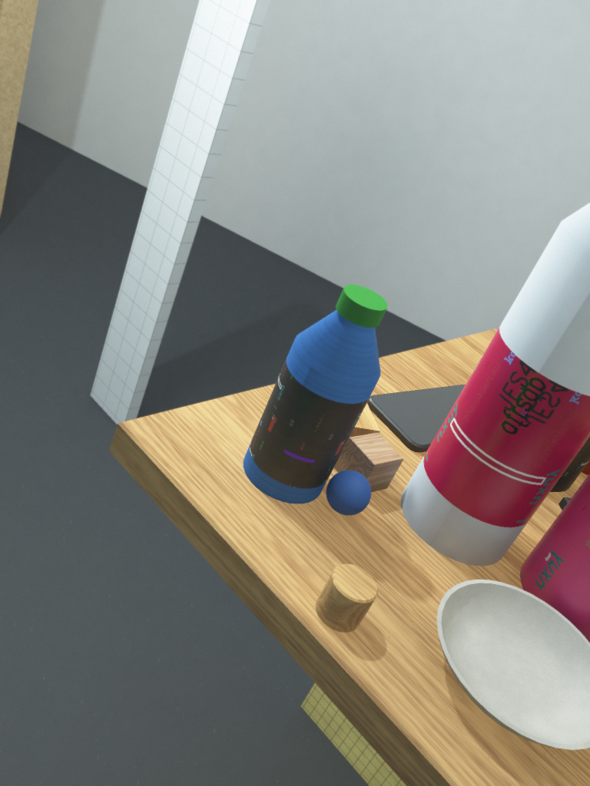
What is the length of the bottle located at column 317, row 400 at its widest or tallest, whichever is longer?
Answer: roughly 157 millimeters
Say which is nearer to the lens: the bowl located at column 518, row 662 or the block located at column 370, row 460.
Answer: the bowl
How wide is the ball located at column 348, row 493 from the gripper's point of view?
Answer: roughly 31 millimeters
